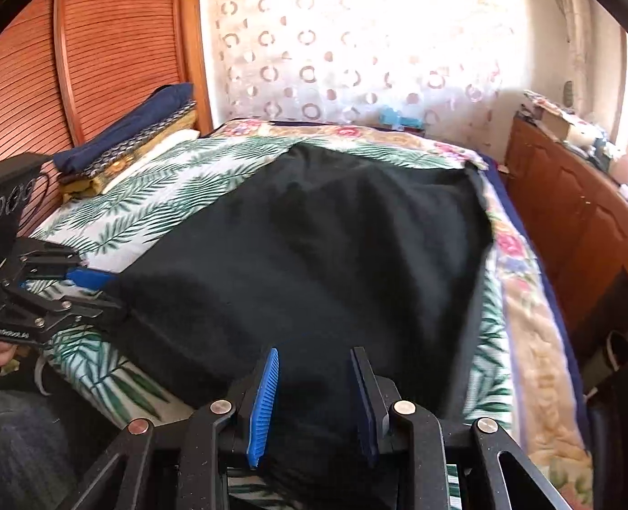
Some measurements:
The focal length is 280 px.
Say the depth of the point at (159, 364).
[a] 14.1 centimetres
[b] 8.6 centimetres
=> [a]
Say the depth of the point at (518, 340).
[a] 25.7 centimetres
[b] 41.3 centimetres
[c] 9.9 centimetres
[d] 15.9 centimetres
=> [b]
Say the depth of the point at (438, 122).
[a] 103.8 centimetres
[b] 174.1 centimetres
[c] 292.0 centimetres
=> [b]
Say the depth of the point at (206, 287).
[a] 10.2 centimetres
[b] 28.5 centimetres
[c] 17.1 centimetres
[d] 47.7 centimetres
=> [c]
Say the depth of the point at (227, 189).
[a] 94.5 centimetres
[b] 17.1 centimetres
[c] 53.4 centimetres
[d] 30.2 centimetres
=> [d]
Say the depth of the point at (129, 457).
[a] 4.6 centimetres
[b] 3.2 centimetres
[c] 2.3 centimetres
[d] 1.6 centimetres
=> [a]
Quick one: depth of the point at (316, 78)?
[a] 79.8 centimetres
[b] 180.0 centimetres
[c] 119.8 centimetres
=> [b]
Determine the distance from the point at (518, 340) to the point at (438, 122).
[a] 397.4 centimetres
[b] 182.0 centimetres
=> [b]
